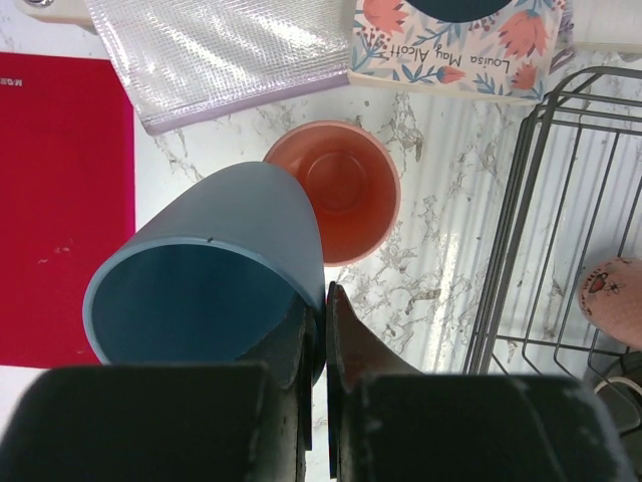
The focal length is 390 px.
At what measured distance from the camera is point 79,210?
0.379 meters

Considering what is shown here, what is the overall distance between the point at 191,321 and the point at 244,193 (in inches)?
2.46

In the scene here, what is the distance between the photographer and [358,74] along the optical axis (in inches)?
9.82

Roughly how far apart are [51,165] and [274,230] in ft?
1.160

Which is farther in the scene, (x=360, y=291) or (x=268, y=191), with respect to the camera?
(x=360, y=291)

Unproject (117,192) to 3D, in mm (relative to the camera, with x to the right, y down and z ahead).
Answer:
(-200, -48, 373)

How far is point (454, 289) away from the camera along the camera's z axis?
1.222ft

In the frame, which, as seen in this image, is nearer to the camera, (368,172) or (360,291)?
(368,172)

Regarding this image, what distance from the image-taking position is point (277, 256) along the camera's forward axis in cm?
11.4

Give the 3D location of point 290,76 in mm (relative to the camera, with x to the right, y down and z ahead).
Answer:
(-27, -123, 291)

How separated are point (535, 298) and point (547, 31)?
22.8cm

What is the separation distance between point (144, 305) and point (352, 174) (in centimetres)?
23.6

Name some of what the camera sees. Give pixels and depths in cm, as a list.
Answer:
- apparently tilted blue cup [216, 231]: 11.1 cm
- red folder [50, 201]: 37.8 cm
- pink cup [341, 191]: 35.4 cm

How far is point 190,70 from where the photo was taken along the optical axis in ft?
0.972

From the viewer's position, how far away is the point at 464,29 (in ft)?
0.801

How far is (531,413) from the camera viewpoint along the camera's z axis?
1.24 inches

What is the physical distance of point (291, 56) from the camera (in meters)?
0.284

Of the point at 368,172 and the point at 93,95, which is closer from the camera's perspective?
the point at 368,172
